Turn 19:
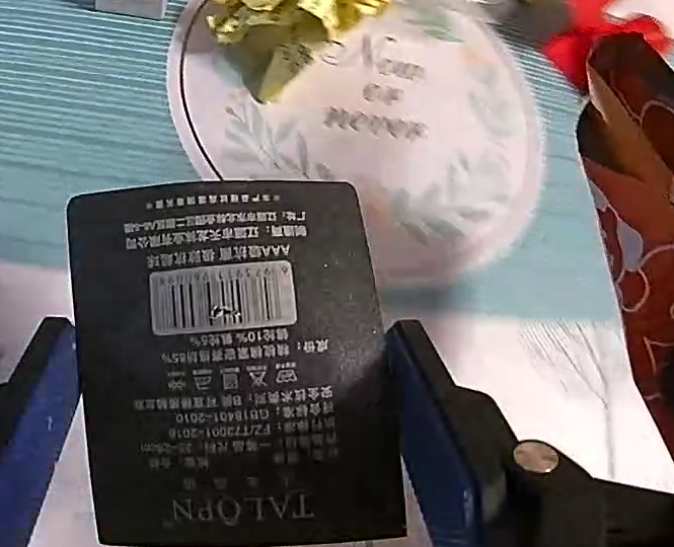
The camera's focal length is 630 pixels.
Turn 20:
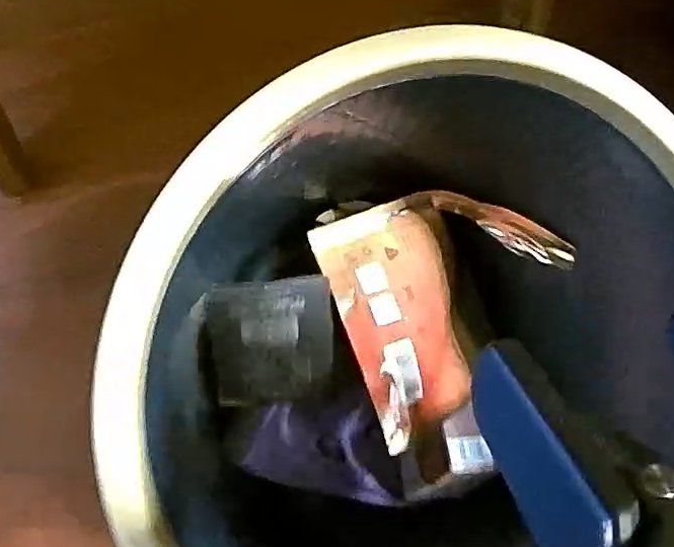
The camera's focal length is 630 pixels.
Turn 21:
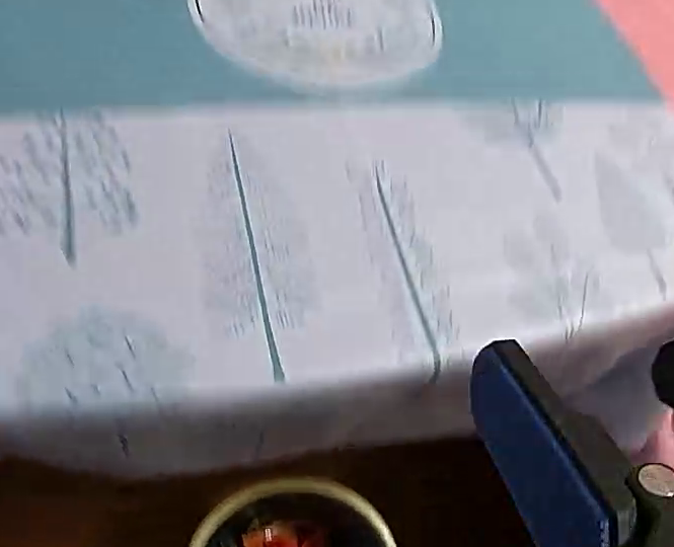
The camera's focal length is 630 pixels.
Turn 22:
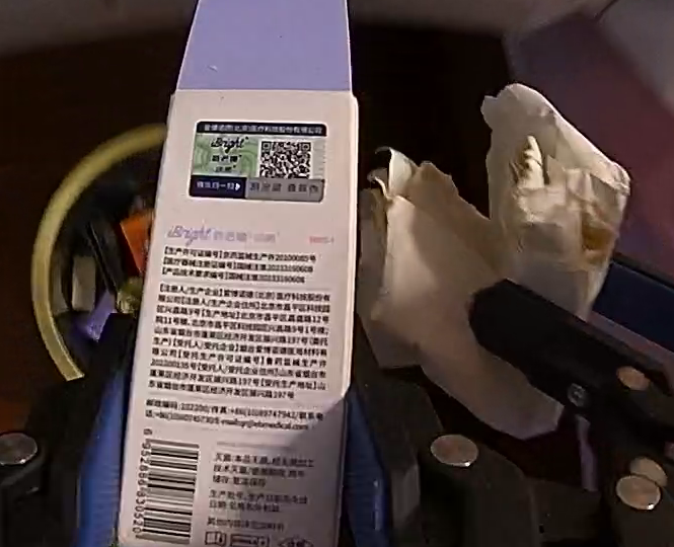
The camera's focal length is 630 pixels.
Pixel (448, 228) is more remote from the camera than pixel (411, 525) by 77 mm.
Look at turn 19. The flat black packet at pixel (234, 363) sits 105 mm from the camera.
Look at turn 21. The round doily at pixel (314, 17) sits 445 mm from the camera.
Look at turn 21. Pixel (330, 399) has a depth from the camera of 319 mm.
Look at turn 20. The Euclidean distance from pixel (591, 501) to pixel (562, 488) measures 9 mm.
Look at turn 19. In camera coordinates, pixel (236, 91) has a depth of 278 mm.
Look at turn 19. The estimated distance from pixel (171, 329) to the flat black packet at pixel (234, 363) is 12 mm.
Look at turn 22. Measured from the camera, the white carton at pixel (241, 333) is 99 mm away.
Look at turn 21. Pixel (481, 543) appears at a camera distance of 929 mm.
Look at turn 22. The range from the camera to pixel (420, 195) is 155 mm.
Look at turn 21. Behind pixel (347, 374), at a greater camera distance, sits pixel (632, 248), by 85 mm.
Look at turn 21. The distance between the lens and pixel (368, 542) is 702 mm.
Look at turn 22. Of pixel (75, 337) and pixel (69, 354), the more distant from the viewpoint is pixel (75, 337).
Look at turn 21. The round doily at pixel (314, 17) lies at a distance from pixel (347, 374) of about 276 mm.
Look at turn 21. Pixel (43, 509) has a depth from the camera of 808 mm.
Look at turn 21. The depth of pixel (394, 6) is 471 mm.
